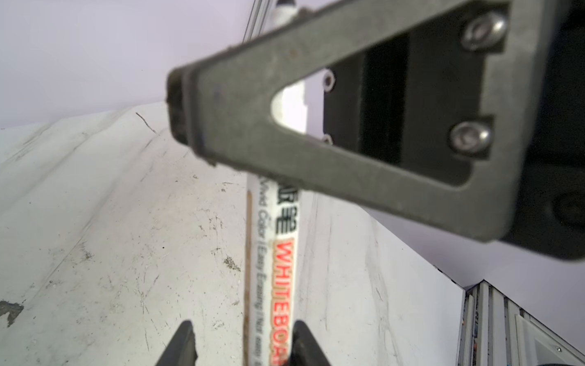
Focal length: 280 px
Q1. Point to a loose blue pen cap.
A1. I can't answer that: there isn't a loose blue pen cap in the photo.

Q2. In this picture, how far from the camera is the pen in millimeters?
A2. 69 mm

